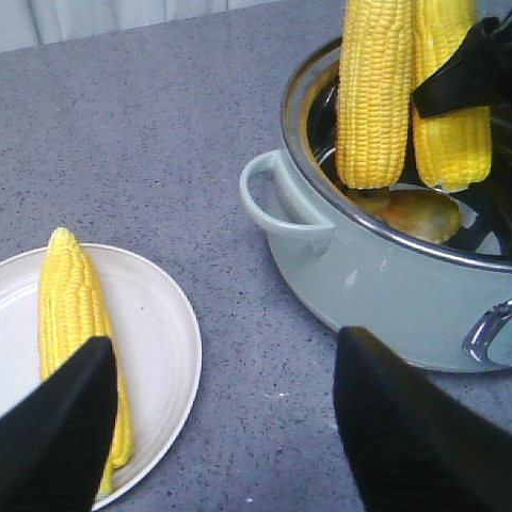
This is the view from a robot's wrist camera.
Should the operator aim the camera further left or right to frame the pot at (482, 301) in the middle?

right

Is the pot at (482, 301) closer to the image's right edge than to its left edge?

yes

